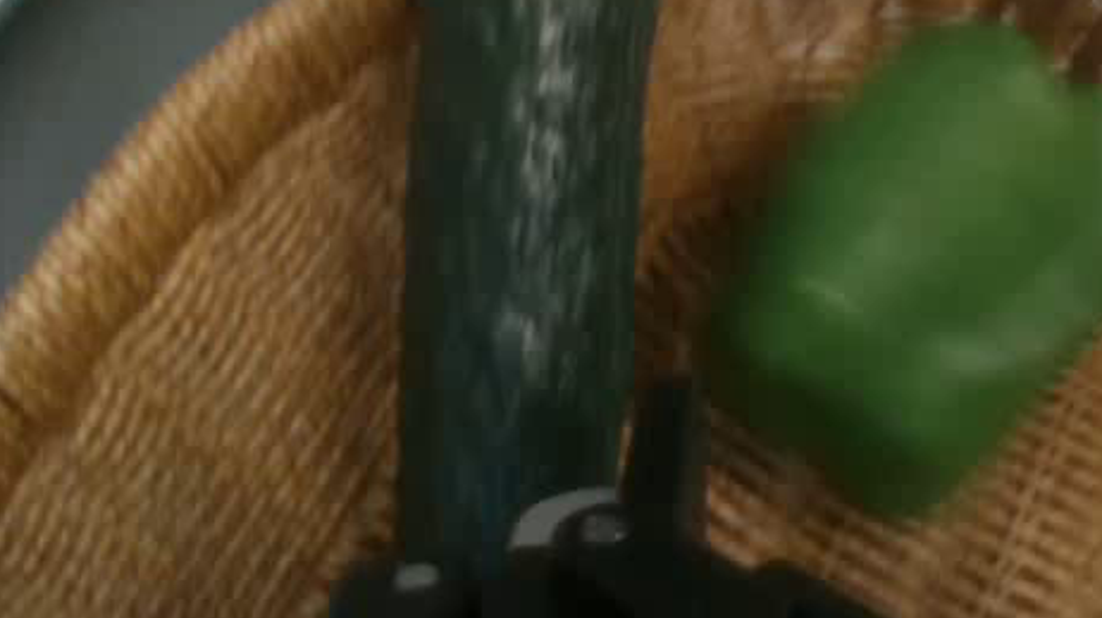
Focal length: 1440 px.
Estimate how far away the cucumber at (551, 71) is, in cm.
22.5
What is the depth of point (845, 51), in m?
0.300
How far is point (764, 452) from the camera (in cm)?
28.8
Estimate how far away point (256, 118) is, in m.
0.261
